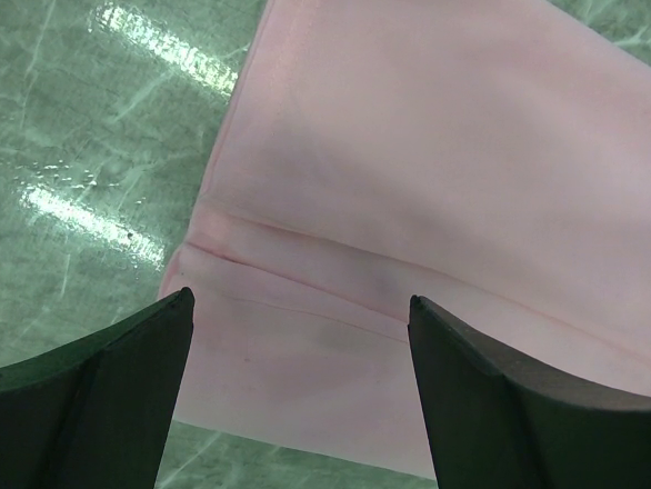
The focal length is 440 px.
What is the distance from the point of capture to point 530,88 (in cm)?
20.7

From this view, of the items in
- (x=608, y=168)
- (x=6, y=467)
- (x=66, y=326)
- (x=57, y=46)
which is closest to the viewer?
(x=6, y=467)

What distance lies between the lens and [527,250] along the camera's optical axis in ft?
0.749

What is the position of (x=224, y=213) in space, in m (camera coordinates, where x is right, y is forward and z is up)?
(-0.045, 0.194, 0.014)

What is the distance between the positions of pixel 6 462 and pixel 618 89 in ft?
0.881

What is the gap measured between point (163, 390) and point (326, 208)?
0.110m

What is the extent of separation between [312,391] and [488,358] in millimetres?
150

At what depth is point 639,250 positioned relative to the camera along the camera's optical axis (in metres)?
0.242

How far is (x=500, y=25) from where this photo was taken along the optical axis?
0.197 m

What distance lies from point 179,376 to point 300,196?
0.315ft

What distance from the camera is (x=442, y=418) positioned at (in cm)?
11.0

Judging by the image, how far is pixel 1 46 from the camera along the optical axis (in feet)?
0.533

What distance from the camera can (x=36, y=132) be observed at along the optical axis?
0.172 meters

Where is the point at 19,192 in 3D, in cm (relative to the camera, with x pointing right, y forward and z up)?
(-12.6, 17.6, 2.1)

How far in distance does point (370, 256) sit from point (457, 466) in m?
0.123

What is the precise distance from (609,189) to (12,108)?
11.02 inches

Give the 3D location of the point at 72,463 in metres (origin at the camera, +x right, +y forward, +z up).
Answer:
(-0.046, 0.077, -0.040)

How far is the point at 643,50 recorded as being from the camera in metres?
0.214

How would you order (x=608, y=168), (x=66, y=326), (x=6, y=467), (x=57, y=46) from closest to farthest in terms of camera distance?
(x=6, y=467) < (x=57, y=46) < (x=66, y=326) < (x=608, y=168)

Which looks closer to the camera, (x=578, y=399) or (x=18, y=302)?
(x=578, y=399)

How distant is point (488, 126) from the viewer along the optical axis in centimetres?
20.8

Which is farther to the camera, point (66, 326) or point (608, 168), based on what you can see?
point (608, 168)

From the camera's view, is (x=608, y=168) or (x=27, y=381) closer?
(x=27, y=381)
